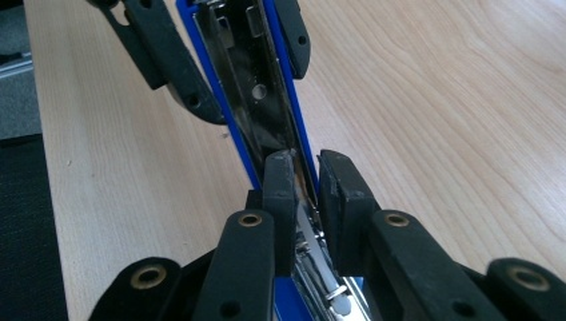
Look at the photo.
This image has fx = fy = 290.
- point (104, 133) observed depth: 19 cm
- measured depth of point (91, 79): 21 cm
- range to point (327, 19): 23 cm
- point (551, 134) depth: 19 cm
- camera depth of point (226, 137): 19 cm
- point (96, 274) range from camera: 15 cm
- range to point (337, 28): 23 cm
